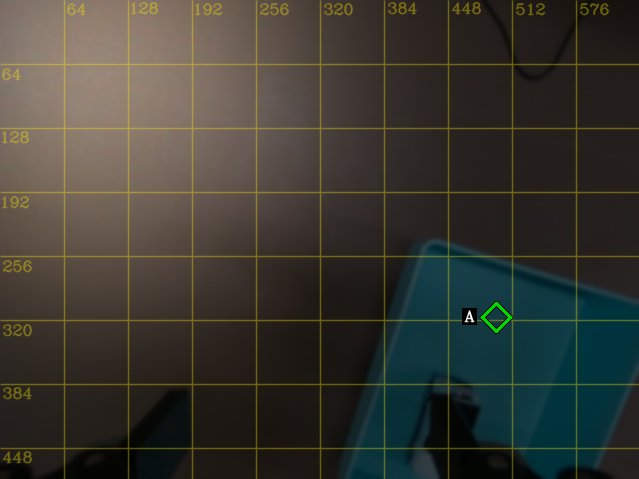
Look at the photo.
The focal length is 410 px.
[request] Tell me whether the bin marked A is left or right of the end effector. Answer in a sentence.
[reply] Pretty sure it's right.
